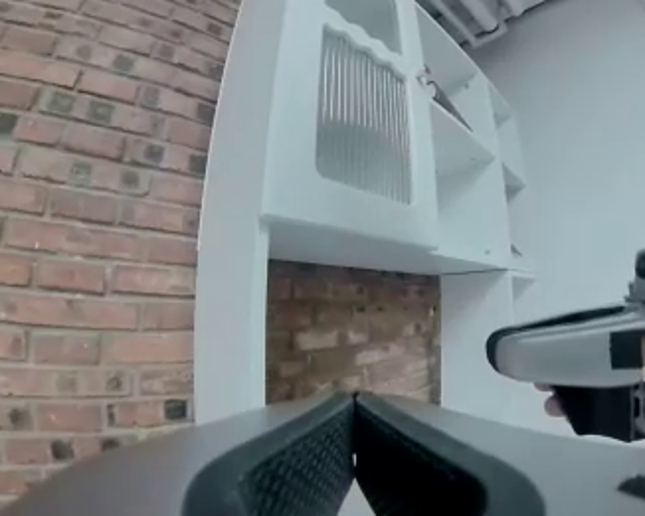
I'm trying to tell which is farther from the camera, pixel (372, 297) or the door at (365, 113).
Pixel (372, 297)
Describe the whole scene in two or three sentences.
A tall white cabinet with a ribbed, see-through door panel and open shelves stands beside a reddish brick wall, with more brick visible through an opening below the door. Dark gripper fingers are at the bottom of the view, and part of another grey and black device reaches in from the right.
Is pixel (127, 180) nearer to the point the photo was taken from than pixel (422, 386)? Yes or no?
Yes
Okay, pixel (297, 370) versus pixel (564, 50): which one's closer to the camera?
Pixel (297, 370)
Please estimate how far the door at (365, 113) lies from pixel (345, 388). In inches, please.
Around 25.0 inches
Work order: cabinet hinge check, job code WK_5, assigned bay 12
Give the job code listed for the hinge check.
Job code WK_5
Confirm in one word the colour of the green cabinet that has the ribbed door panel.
White
